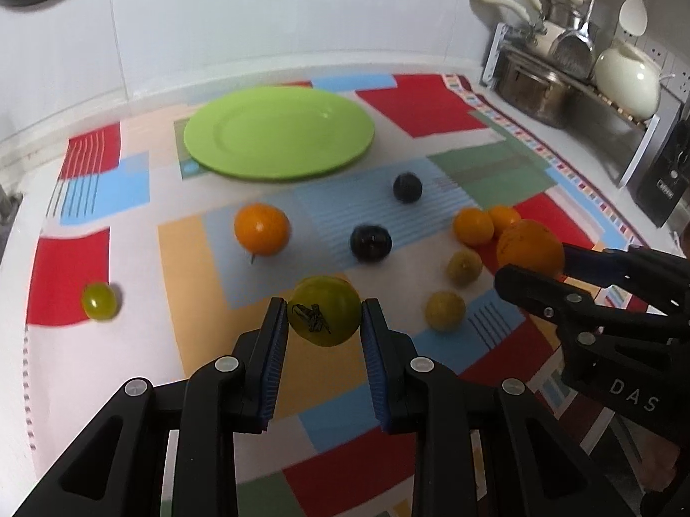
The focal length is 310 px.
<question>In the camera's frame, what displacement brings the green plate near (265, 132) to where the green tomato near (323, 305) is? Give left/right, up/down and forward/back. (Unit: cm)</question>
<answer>6.8 cm right, 14.0 cm down, 23.4 cm back</answer>
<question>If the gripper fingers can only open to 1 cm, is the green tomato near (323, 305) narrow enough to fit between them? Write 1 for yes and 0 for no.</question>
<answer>0</answer>
